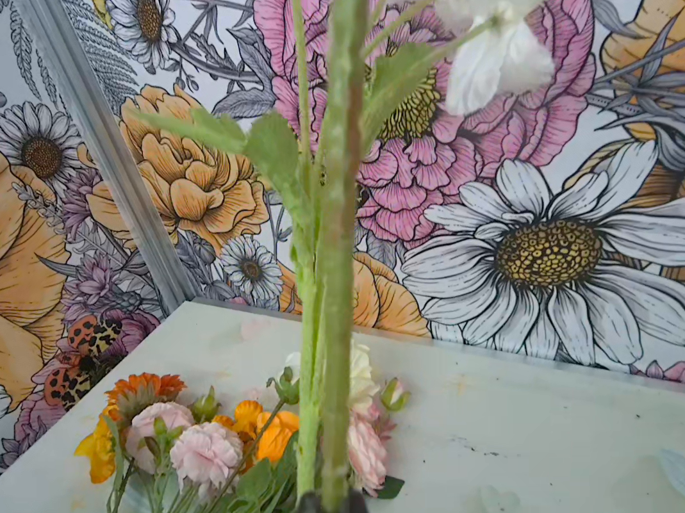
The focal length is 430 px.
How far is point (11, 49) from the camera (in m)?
0.58
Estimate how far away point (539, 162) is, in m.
0.42
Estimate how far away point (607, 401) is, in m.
0.45
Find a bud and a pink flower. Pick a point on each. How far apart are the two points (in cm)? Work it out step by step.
Bud: pixel (393, 397), depth ≈ 47.5 cm
Pink flower: pixel (205, 456), depth ≈ 43.7 cm
Gap across the image ≈ 20.1 cm
Depth gap = 47.5 - 43.7 = 3.8 cm
Total distance = √(gap across the image² + depth gap²) = √(20.1² + 3.8²) = 20.5 cm
